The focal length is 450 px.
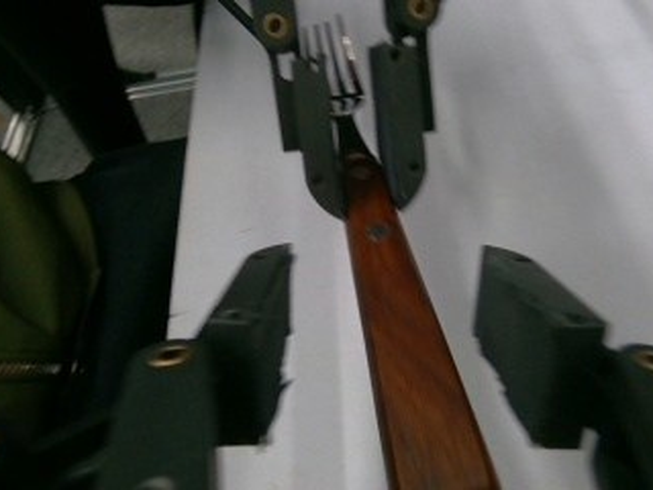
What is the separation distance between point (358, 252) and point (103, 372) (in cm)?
19.1

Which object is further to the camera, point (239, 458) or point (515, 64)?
point (515, 64)

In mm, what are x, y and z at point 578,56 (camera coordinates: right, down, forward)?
(125, -94, 214)

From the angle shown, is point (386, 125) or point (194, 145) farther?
point (194, 145)

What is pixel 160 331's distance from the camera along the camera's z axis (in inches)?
9.45

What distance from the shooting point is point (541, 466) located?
0.132m

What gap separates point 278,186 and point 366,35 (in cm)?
10.8

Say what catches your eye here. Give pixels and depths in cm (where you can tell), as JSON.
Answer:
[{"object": "handle", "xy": [409, 346], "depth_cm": 8.1}, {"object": "tines", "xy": [335, 52]}]

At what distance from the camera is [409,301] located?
89 mm

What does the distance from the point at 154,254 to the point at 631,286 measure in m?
0.237

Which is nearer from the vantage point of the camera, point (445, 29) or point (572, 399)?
point (572, 399)

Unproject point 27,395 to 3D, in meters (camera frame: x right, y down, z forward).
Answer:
(-0.137, 0.069, 0.207)

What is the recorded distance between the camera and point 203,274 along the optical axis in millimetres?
184

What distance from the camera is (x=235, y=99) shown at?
234 mm

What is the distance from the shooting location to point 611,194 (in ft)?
0.573

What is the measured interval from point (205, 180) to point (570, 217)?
159 millimetres

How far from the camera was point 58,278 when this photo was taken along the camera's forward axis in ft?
0.766

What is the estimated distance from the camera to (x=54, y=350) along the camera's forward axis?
0.220 m
